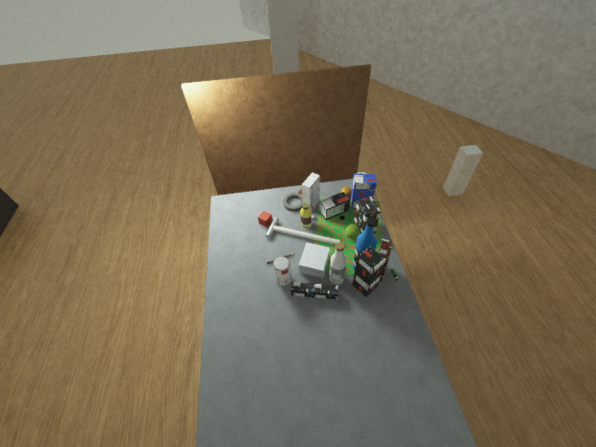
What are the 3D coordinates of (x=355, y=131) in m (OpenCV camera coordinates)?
(0.307, -0.492, 1.692)

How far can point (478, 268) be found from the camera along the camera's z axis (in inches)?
84.69

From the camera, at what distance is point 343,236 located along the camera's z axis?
1.452 meters

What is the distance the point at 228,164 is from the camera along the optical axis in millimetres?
1743

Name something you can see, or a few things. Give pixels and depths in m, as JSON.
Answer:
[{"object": "box", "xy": [362, 187], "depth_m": 1.446}]

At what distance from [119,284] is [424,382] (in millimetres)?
2016

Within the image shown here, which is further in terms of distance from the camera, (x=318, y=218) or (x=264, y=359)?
(x=318, y=218)

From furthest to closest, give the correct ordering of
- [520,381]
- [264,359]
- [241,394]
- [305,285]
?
[520,381] → [305,285] → [264,359] → [241,394]

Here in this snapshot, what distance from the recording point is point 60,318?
80.60 inches

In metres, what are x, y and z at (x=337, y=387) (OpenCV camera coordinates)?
(0.132, 0.547, 1.049)

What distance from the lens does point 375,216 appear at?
135.1 centimetres

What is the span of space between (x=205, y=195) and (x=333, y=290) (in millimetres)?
1839

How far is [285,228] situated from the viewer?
146.3 cm

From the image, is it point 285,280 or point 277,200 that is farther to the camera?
point 277,200

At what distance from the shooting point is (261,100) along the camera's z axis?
148.7 centimetres

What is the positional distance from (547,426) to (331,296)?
4.448 ft

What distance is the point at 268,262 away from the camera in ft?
4.488

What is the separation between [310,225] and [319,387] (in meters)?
0.695
